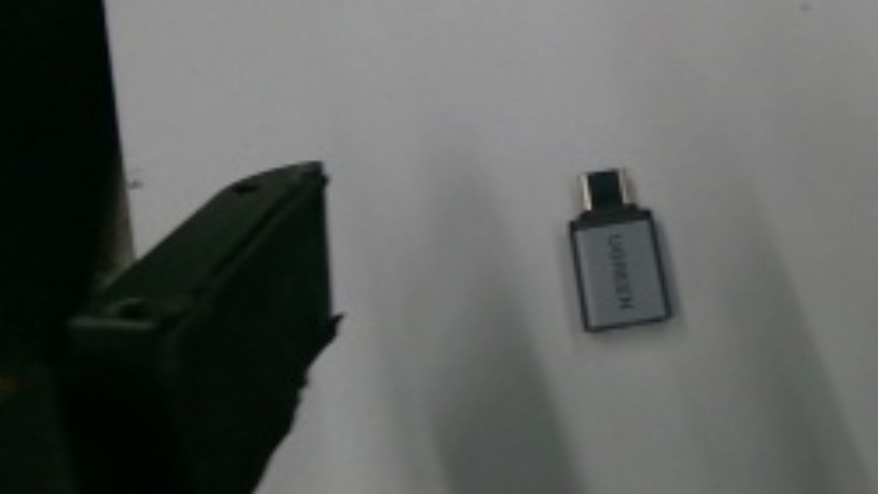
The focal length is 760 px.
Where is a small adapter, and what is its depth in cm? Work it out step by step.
Position in the image: (617, 250)
Edge pixels: (603, 175), (628, 323)
Size in pixels = sqrt((628 - 603)^2 + (323 - 175)^2) = 150 px
True size ≈ 2.6 cm
Distance from the camera = focal length * true size / size in pixels = 760 * 2.6 / 150 = 13.2 cm
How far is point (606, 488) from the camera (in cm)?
11.9
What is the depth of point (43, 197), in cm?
18.3
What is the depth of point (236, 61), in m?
0.15
